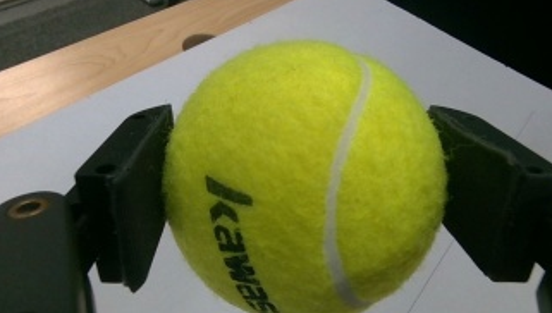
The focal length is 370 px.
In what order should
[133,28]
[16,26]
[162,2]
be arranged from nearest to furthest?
[133,28]
[16,26]
[162,2]

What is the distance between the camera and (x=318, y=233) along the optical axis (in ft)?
0.238

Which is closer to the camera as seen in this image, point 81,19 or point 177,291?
point 177,291

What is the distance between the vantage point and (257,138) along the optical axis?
7.3 cm

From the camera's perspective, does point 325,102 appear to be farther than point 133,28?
No

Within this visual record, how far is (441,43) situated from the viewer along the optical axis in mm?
465

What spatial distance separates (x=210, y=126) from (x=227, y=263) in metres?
0.031

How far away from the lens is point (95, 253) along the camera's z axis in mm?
77

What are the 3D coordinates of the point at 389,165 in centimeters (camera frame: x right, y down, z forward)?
(2.2, 0.2, 7.3)

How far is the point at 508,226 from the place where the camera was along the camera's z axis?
7.8 cm

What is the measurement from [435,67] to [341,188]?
1.353ft

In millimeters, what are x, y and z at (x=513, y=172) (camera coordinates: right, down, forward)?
(48, 3, 76)

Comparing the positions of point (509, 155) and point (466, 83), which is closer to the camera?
point (509, 155)

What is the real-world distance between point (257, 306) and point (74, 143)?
249mm

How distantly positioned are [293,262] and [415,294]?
21.0 centimetres

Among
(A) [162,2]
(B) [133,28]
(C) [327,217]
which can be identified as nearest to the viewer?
(C) [327,217]

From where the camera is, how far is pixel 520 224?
77 millimetres

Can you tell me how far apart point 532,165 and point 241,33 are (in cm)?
37.1

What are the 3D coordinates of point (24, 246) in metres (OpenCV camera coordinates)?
(-0.042, 0.015, 0.061)

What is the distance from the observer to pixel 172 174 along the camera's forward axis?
8.7 cm

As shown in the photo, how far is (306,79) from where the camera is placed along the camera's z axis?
0.076 meters

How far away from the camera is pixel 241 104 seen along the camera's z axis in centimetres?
7.6

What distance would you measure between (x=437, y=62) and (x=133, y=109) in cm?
34.1
